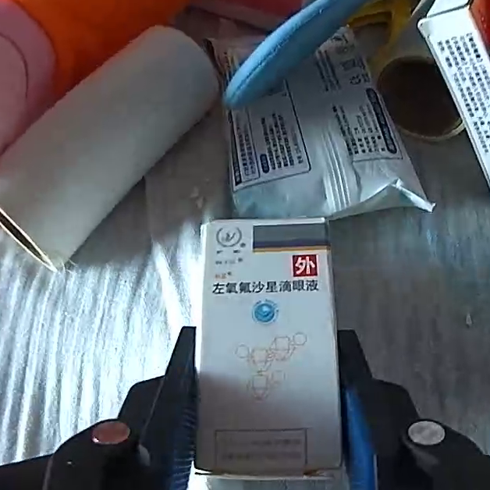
Prompt: 6 cm of clearance, enough for the white eye-drop box at (266, 356)? (Y/N)
Response: Y

Prompt: What's the camera's distance to the white eye-drop box at (266, 356) (centimeters)?
Response: 10.3

Prompt: The white packet at (318, 148) — depth (centimeters)?
Response: 17.7

